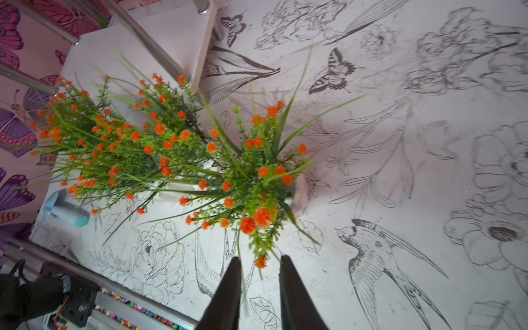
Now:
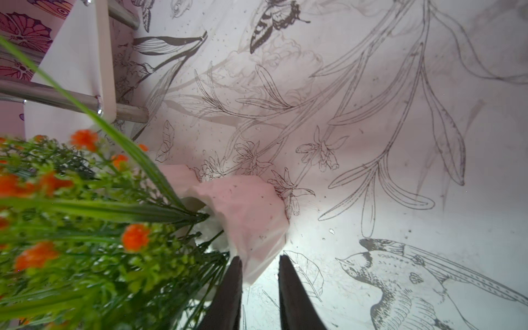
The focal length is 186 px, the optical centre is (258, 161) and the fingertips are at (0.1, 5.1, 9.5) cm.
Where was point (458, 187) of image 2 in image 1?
[407, 199]
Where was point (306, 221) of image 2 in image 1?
[320, 203]
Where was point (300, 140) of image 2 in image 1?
[328, 153]
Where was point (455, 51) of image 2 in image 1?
[417, 135]
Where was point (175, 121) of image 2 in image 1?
[234, 113]
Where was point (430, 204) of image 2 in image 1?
[393, 205]
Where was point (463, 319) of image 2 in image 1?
[398, 268]
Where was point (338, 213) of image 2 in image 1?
[342, 201]
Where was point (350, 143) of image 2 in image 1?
[358, 163]
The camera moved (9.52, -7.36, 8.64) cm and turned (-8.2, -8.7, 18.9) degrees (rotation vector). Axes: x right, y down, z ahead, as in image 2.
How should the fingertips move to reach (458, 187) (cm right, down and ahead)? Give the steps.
Match in image 1: (407, 199)
Lens distortion: small
Corrected for the turn = (407, 199) rotated by (8.2, 8.7, -18.9) degrees = (461, 113)
Disparity in y = 113 − 187 = -74 px
Pixels from centre = 113 − 161 = -48 px
Depth = (focal length × move down − pixels from centre × move ahead) / disparity = (186 × (-7.36) − (-48) × 8.64) / (-74) = (-1368.96 − (-414.72)) / (-74) = -954.24 / (-74) = 12.9 cm
Right of the camera = (x − centre x) × depth / focal length = (458 − 258) × 12.9 / 186 = 13.9 cm
Down from the camera = (y − centre y) × depth / focal length = (187 − 161) × 12.9 / 186 = 1.8 cm
From the fingertips = (right, down, depth) − fingertips = (13.9, 1.8, 12.9) − (0.1, 5.1, 9.5) = (13.8, -3.3, 3.4) cm
Would the fingertips close on that exact spot? no
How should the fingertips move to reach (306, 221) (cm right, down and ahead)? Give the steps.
Match in image 1: (320, 203)
Lens distortion: small
Corrected for the turn = (320, 203) rotated by (8.2, 8.7, -18.9) degrees = (358, 150)
Disparity in y = 150 − 221 = -71 px
Pixels from centre = 150 − 161 = -11 px
Depth = (focal length × move down − pixels from centre × move ahead) / disparity = (186 × (-7.36) − (-11) × 8.64) / (-71) = (-1368.96 − (-95.04)) / (-71) = -1273.92 / (-71) = 17.9 cm
Right of the camera ≈ 4.6 cm
Down from the camera ≈ 5.4 cm
From the fingertips = (right, down, depth) − fingertips = (4.6, 5.4, 17.9) − (0.1, 5.1, 9.5) = (4.5, 0.3, 8.4) cm
Would the fingertips close on that exact spot? no
